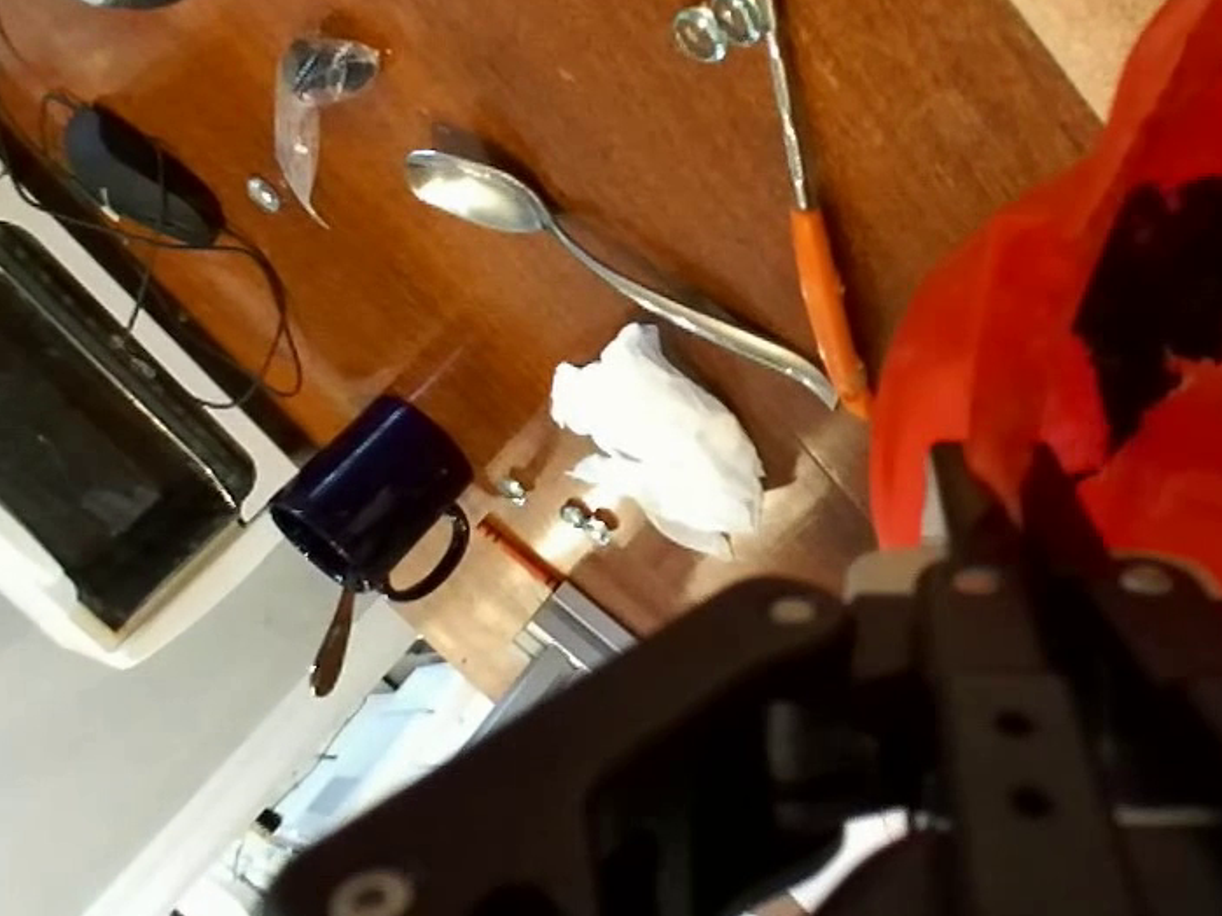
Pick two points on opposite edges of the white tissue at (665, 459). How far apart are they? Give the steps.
Physical size ≈ 10.8 cm
Opposite edges: (582, 366), (732, 534)
Size in pixels = √((732 − 582)² + (534 − 366)²) = 225 px
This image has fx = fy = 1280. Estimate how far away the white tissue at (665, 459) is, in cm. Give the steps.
Depth = focal length × physical size ÷ size in pixels = 1280 × 10.8 ÷ 225 = 61.4 cm
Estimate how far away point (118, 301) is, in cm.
89.7
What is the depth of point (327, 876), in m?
0.086
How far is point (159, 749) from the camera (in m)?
1.795
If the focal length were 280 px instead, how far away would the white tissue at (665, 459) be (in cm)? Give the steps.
Depth = focal length × physical size ÷ size in pixels = 280 × 10.8 ÷ 225 = 13.4 cm
